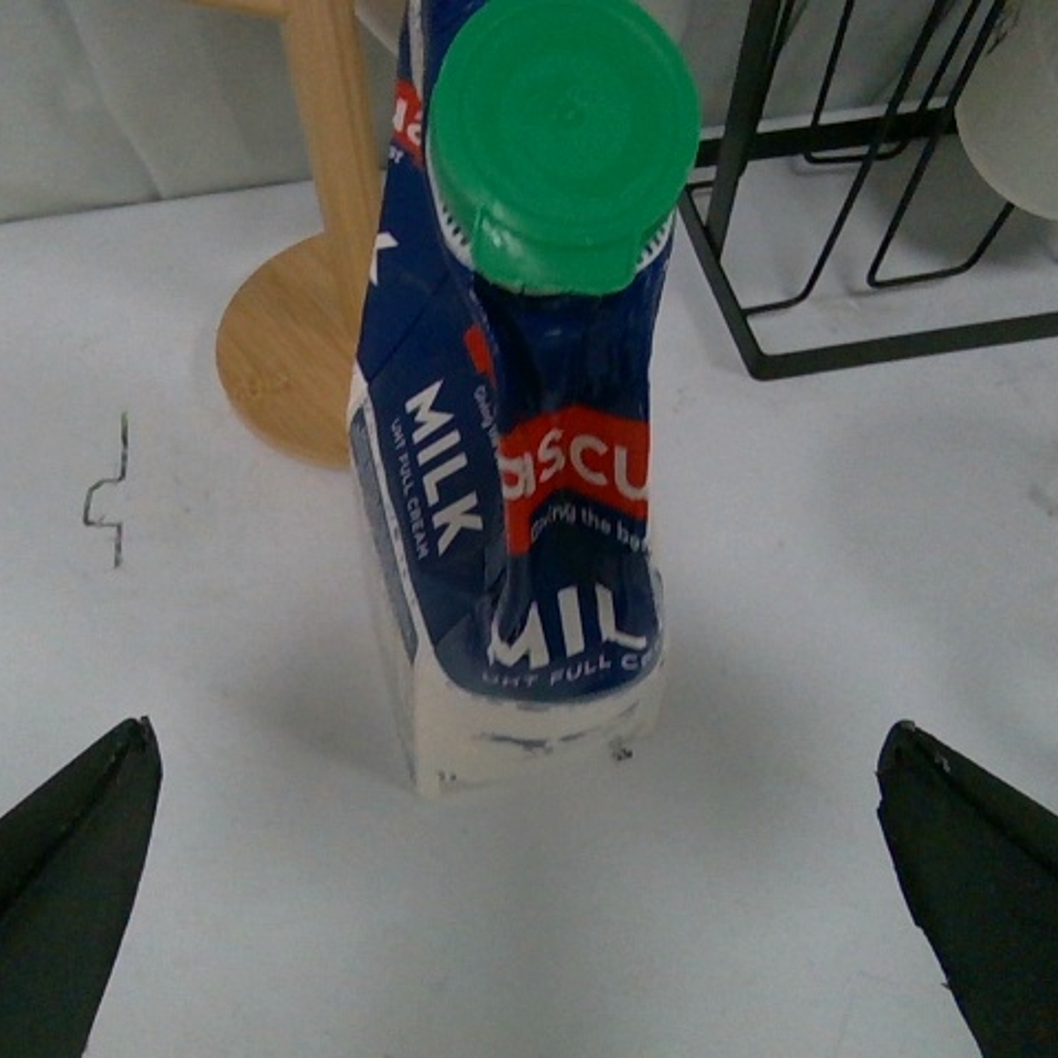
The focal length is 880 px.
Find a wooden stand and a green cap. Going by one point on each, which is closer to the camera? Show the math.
Wooden stand: at (285, 342), depth: about 33.9 cm
Green cap: at (560, 111), depth: about 9.0 cm
Compare the depths: 9.0 < 33.9
Closer to the camera: green cap
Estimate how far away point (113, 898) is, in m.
0.089
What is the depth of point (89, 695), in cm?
28.3
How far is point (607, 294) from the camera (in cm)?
9.7
